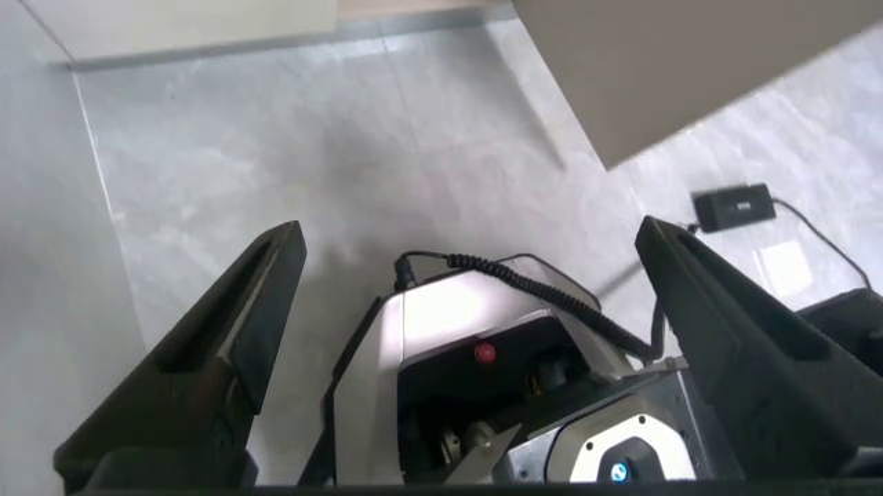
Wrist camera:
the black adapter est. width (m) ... 0.102
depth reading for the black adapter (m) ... 1.098
